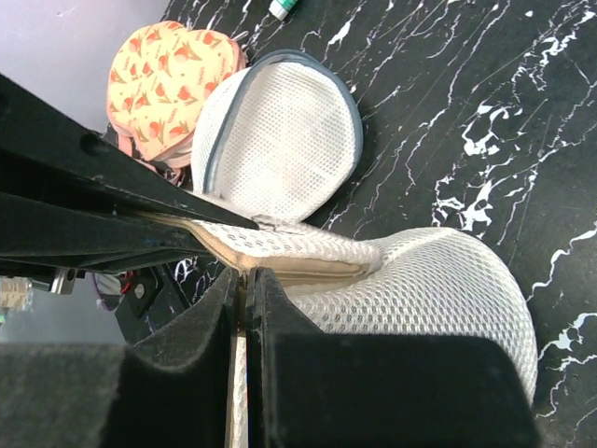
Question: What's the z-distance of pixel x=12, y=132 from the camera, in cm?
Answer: That's 12.1 cm.

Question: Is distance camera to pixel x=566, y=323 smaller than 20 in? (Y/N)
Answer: Y

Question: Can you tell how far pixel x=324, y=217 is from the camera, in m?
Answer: Pixel x=324, y=217 sits about 0.386 m away.

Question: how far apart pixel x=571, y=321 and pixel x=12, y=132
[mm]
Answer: It's about 306 mm.

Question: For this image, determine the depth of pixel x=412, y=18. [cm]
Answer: It's 36.7 cm away.

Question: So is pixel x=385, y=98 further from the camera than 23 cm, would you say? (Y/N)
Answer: Y

